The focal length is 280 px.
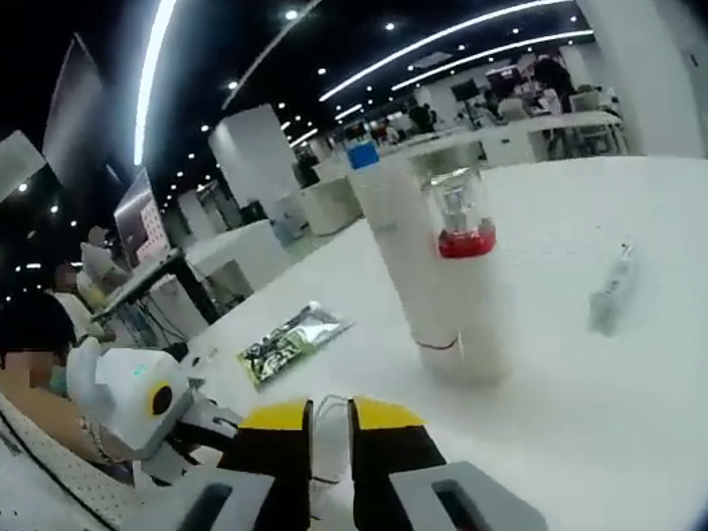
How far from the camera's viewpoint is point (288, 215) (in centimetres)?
465.0

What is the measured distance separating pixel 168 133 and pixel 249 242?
138.21 inches

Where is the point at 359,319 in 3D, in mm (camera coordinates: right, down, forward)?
(8, 75, 392)

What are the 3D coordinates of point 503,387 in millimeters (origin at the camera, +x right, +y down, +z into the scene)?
(129, 101, 202)

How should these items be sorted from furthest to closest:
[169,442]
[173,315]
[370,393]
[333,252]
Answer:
[173,315] → [333,252] → [370,393] → [169,442]

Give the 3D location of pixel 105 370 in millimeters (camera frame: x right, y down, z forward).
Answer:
(-156, 66, 119)

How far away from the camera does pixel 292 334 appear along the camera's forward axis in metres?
0.414

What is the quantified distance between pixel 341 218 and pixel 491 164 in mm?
2382

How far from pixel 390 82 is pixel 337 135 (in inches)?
62.70

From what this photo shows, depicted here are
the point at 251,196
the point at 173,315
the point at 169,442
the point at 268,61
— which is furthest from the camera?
the point at 251,196

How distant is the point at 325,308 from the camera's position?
457mm

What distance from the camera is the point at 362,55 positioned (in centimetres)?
407.7

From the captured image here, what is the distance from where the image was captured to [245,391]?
0.327 m

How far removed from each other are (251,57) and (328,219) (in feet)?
8.534

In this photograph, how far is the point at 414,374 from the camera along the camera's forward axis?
0.262 m

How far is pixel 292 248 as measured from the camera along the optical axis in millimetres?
4114

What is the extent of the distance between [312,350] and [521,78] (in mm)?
4977

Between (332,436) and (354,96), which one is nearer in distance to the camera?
(332,436)

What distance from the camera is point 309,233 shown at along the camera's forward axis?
15.039 ft

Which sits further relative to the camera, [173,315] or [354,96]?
[354,96]

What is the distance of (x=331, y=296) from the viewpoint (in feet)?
1.611

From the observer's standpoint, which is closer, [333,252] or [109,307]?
[109,307]

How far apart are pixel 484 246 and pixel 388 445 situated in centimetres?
13.0
